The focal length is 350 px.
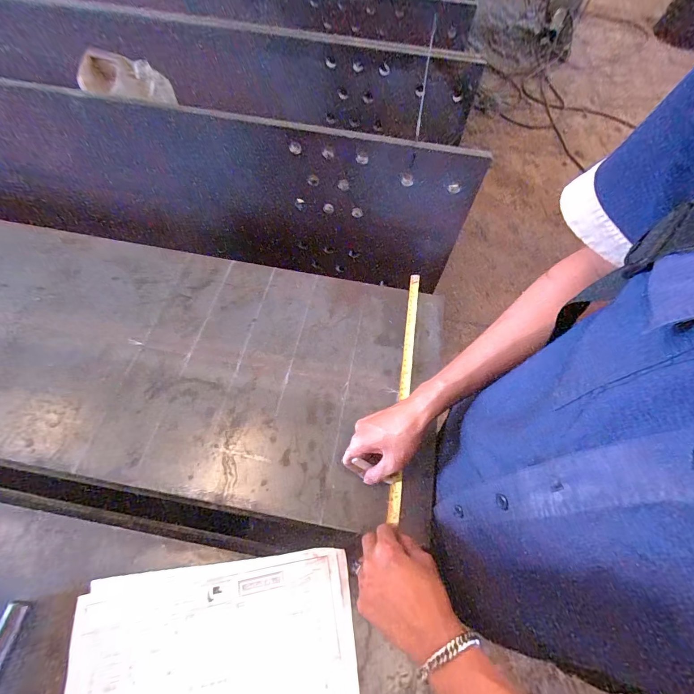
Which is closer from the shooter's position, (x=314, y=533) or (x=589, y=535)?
(x=589, y=535)

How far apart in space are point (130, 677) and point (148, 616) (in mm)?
51

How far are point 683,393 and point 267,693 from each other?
469mm

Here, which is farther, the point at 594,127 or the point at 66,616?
the point at 594,127

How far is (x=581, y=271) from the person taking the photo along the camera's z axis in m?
0.353

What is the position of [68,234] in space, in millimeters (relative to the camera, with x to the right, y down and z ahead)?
(-524, -212, 658)

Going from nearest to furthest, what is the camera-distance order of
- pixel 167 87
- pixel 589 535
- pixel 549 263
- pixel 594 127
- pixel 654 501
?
pixel 654 501 → pixel 589 535 → pixel 167 87 → pixel 549 263 → pixel 594 127

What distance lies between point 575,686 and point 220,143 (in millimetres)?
951

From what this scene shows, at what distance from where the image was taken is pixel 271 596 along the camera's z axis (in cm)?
40.6

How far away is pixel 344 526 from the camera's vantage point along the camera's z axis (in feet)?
1.467

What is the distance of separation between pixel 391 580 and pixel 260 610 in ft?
0.563

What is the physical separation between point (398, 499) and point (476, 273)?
56.38 inches

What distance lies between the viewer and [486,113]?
2.083 meters

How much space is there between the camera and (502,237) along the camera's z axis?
1.768 m

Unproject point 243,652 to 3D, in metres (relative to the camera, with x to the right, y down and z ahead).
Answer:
(-0.113, 0.335, 0.384)

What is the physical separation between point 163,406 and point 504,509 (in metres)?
0.453

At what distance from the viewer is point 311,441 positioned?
1.634 feet

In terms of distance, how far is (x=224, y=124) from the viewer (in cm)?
70.2

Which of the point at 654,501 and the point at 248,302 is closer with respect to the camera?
the point at 654,501

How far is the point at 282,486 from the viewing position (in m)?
0.465

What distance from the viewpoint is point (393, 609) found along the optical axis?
1.084 ft

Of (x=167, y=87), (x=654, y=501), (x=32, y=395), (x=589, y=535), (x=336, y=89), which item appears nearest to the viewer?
(x=654, y=501)

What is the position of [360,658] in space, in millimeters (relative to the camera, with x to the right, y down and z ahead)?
(15, 349, 391)
